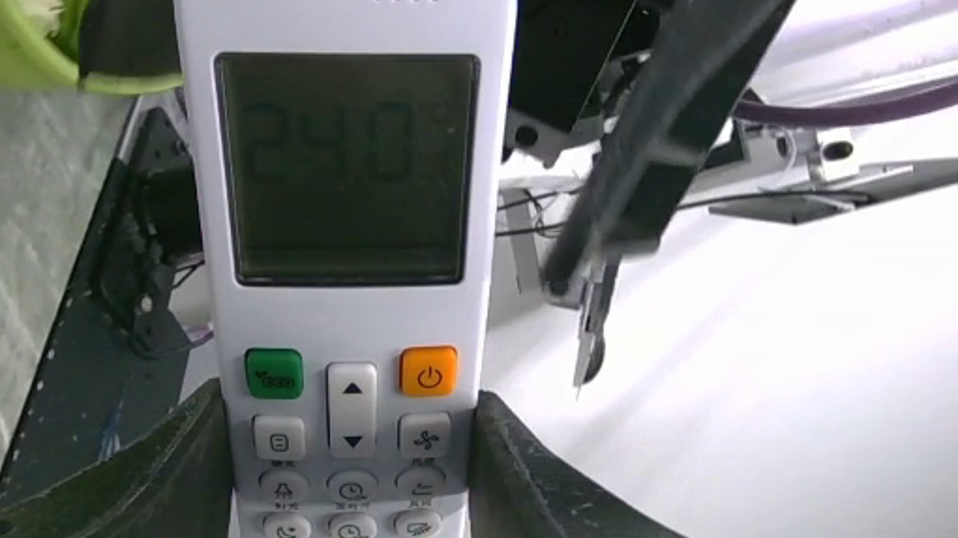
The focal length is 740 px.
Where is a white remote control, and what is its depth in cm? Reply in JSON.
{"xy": [347, 44], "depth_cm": 9.8}
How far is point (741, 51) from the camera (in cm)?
15.2
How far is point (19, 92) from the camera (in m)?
0.416
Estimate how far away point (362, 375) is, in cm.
12.4
